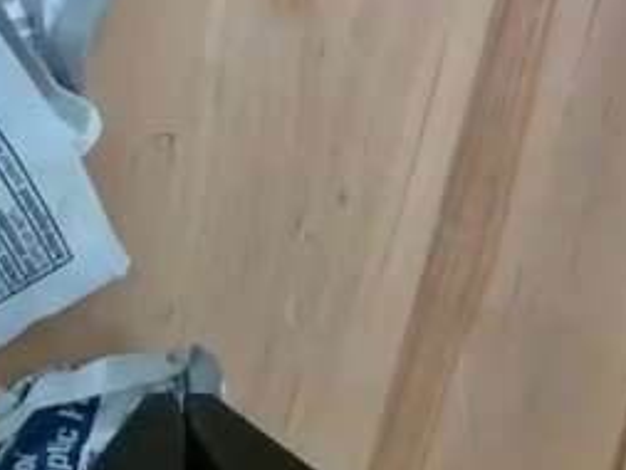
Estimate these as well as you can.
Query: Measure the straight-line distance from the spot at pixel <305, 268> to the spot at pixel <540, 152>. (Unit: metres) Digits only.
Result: 0.043
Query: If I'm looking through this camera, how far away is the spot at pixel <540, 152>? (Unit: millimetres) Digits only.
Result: 142
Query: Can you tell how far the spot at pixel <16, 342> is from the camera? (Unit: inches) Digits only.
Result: 4.4
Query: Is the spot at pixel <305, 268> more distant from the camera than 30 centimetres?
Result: nope
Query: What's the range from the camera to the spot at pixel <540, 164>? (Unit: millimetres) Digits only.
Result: 142
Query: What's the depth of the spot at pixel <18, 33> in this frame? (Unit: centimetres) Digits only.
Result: 9.9
